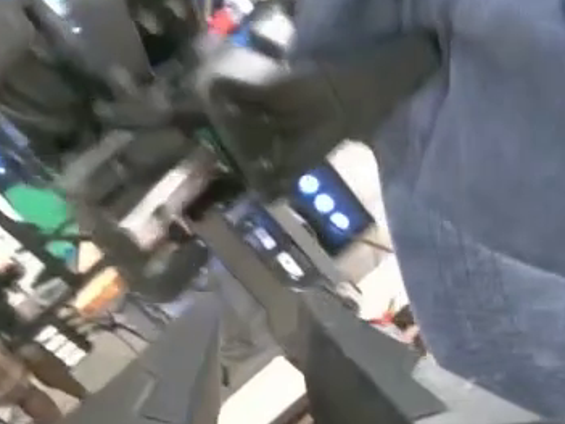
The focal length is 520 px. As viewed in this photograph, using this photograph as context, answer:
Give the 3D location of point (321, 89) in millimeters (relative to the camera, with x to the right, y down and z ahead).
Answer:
(12, -40, 178)

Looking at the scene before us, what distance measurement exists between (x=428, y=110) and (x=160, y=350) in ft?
0.417

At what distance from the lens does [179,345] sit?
78 millimetres

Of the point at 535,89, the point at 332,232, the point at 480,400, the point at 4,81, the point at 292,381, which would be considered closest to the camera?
the point at 480,400

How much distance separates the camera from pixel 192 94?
0.645 feet

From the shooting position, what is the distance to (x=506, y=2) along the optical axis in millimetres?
143

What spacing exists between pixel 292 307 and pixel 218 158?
0.417 meters

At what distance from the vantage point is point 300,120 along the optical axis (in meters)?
0.189

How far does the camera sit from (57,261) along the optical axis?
5.866 feet

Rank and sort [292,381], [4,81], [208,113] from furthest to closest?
[292,381] → [4,81] → [208,113]

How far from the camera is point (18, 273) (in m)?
1.791

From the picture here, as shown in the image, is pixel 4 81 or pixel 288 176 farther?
pixel 4 81

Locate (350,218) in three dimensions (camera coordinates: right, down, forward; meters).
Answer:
(0.287, 0.030, 2.368)

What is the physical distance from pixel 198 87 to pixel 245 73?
0.057 ft

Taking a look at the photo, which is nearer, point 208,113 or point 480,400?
point 480,400

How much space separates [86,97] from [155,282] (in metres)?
0.108

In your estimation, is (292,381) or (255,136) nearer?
(255,136)

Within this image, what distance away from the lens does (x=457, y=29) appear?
0.501ft

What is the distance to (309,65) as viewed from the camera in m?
0.179

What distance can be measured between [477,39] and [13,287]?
1.901 meters

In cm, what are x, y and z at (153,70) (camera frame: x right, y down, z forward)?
(-5.4, -5.9, 21.5)

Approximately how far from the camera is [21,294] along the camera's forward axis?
1.721 m

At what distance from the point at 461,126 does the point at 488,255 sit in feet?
0.149
